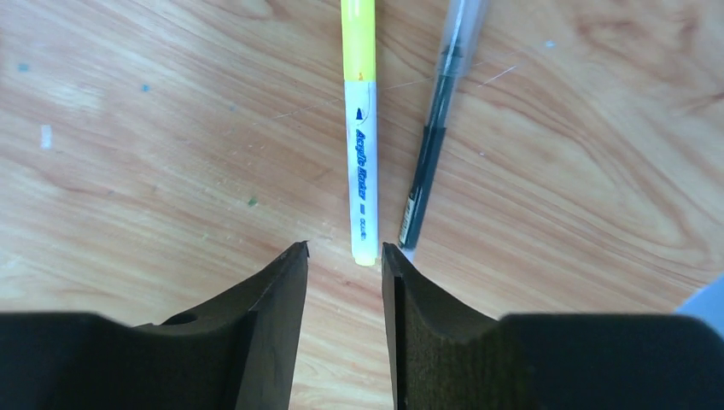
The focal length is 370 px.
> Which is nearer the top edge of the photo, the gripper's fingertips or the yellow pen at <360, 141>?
The yellow pen at <360, 141>
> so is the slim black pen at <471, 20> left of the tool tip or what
No
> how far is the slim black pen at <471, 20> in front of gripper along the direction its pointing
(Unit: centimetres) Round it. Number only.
6
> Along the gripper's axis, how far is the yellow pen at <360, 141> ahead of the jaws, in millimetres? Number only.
39
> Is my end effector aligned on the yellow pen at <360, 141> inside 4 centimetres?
Yes
